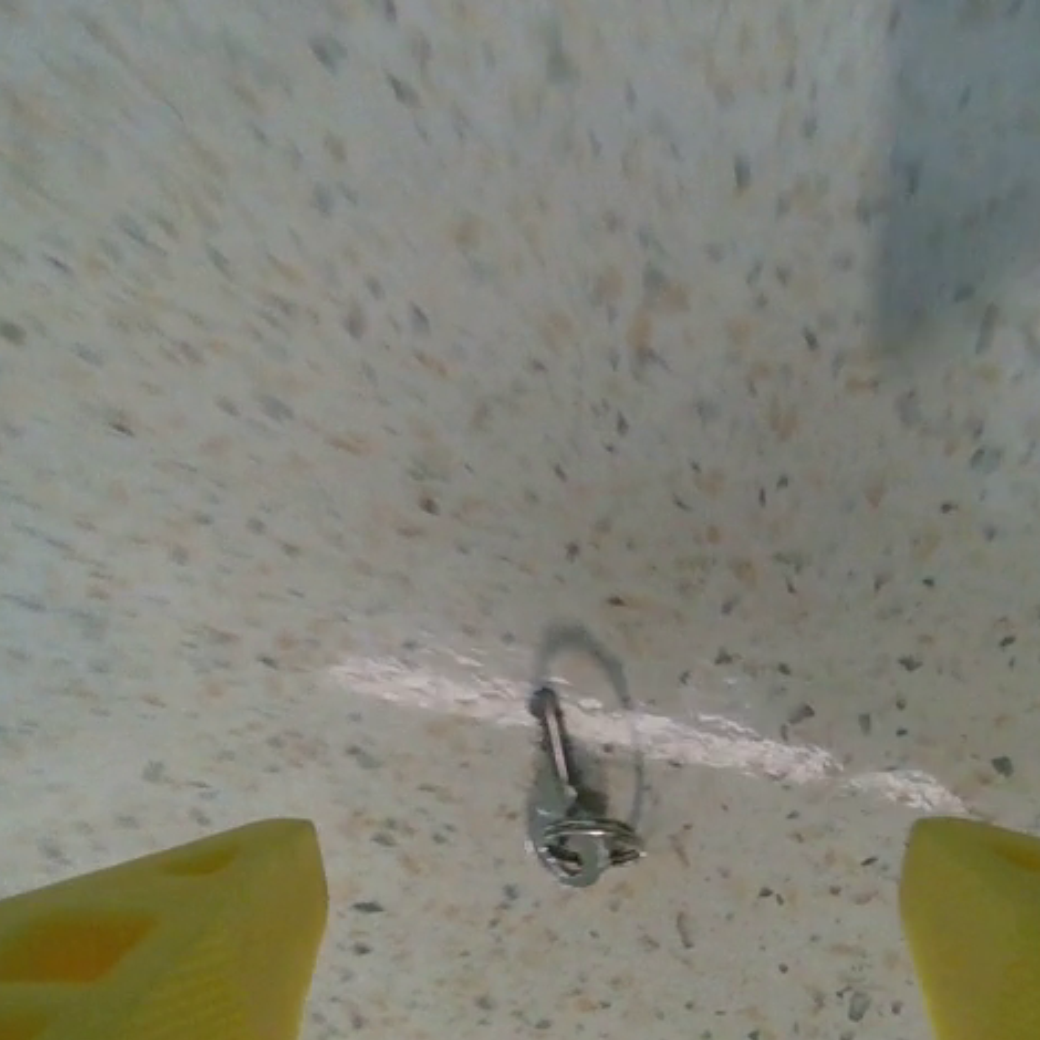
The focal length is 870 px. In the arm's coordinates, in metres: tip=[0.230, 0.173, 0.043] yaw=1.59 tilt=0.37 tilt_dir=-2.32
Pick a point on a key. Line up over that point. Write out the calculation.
Key: pixel (563, 786)
Going straight down, the gripper lands at: (671, 738)
Offset right in the picture ≈ -0.016 m
Offset up in the picture ≈ -0.009 m
Picture right, in the arm's axes = (cos(yaw), sin(yaw)) = (cos(1.59), sin(1.59)) = (-0.019, 1.000)
Picture up, in the arm's axes = (-sin(yaw), cos(yaw)) = (-1.000, -0.019)
Move = offset right × picture right + offset up × picture up = -0.016 × (-0.019, 1.000) + (-0.009) × (-1.000, -0.019) = (0.009, -0.016) m
Target = tip + move = (0.230, 0.173) + (0.009, -0.016) = (0.239, 0.157) m
Length of the move = √(0.009² + (-0.016)²) = 0.018 m
Lined up to begin with (within 0.02 m)? 0.018 < 0.02, so yes
